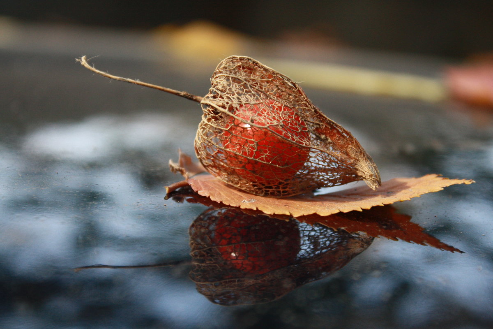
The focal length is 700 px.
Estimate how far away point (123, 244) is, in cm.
12.5
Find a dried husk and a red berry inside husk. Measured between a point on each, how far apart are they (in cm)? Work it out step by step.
Dried husk: at (273, 135), depth: about 13.7 cm
Red berry inside husk: at (265, 143), depth: about 13.8 cm
Offset in the image plane: about 0.2 cm
Depth offset = 13.8 - 13.7 = 0.1 cm
Distance = sqrt(offset in the image plane^2 + depth offset^2) = sqrt(0.2^2 + 0.1^2) = 0.2 cm
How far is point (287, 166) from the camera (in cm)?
13.8
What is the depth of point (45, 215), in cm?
13.3
